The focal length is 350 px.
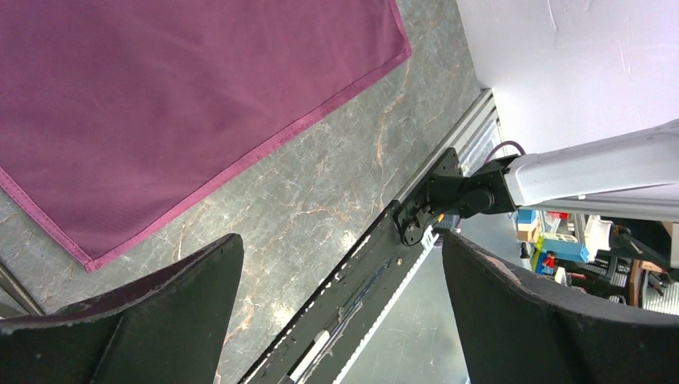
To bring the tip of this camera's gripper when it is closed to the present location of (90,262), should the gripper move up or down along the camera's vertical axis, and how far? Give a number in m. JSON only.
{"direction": "down", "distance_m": 0.036}

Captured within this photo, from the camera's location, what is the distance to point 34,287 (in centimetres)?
24.7

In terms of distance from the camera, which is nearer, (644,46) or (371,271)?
(371,271)

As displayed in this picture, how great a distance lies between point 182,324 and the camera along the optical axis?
0.303 feet

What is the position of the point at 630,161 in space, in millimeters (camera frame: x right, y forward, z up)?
(305, 366, 34)

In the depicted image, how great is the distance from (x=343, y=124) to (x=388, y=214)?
156 millimetres

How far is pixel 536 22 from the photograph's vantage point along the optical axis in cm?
59.9

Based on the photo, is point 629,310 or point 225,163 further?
point 225,163

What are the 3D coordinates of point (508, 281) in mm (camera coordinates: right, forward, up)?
(42, 89, -23)

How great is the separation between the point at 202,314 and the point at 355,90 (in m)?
0.396

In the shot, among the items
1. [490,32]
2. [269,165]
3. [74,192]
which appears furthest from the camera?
[490,32]

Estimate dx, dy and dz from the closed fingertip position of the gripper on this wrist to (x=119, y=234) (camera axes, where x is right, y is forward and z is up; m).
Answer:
(-0.183, 0.132, -0.016)

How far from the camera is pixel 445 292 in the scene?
646 mm

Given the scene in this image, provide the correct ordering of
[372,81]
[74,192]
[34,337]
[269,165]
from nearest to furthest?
1. [34,337]
2. [74,192]
3. [269,165]
4. [372,81]

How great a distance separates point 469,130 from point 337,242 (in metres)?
0.388

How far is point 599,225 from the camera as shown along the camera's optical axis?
1.233 metres

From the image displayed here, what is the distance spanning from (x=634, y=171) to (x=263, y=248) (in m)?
0.408

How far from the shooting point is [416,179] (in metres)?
0.563

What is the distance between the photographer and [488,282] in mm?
98

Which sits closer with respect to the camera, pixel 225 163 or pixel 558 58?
pixel 225 163

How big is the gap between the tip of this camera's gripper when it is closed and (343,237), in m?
0.312

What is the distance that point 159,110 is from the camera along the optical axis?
0.296 metres

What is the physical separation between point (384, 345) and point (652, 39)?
2.046 ft

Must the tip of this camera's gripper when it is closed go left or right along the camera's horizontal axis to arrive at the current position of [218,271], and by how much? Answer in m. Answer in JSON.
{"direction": "left", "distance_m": 0.041}

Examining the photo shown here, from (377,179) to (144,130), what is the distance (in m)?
0.302

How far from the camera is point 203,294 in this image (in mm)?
106

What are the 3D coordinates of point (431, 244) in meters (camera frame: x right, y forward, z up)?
(0.152, 0.604, -0.090)
